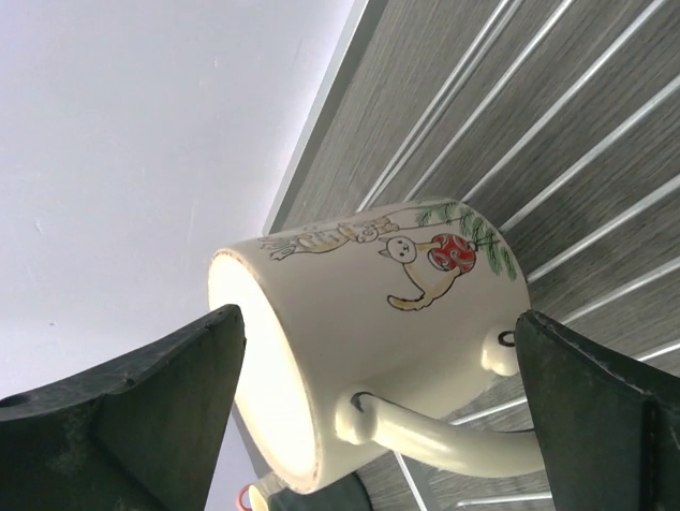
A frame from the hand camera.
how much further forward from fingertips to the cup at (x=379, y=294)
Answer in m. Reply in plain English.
It's 0.015 m.
